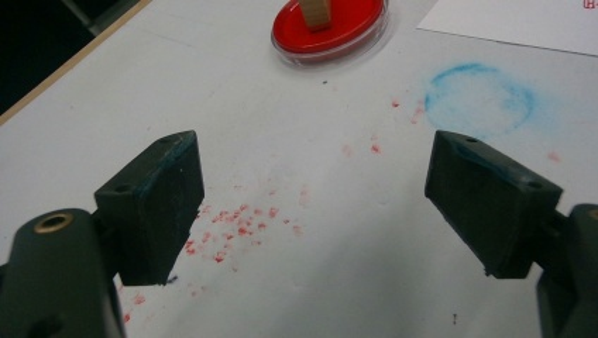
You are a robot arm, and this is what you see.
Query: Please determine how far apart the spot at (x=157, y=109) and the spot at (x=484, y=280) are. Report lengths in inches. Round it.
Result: Roughly 9 in.
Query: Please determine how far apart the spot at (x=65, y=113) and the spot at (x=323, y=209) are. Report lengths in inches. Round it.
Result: Roughly 11 in.
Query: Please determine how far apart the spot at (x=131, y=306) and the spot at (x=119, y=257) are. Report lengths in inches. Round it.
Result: Roughly 4 in.
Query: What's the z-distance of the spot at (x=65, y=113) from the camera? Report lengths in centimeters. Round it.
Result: About 28 cm from the camera.
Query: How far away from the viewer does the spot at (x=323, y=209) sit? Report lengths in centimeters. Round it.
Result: It's 14 cm away.
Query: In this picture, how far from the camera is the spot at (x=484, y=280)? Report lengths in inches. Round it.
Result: That's 4 in.
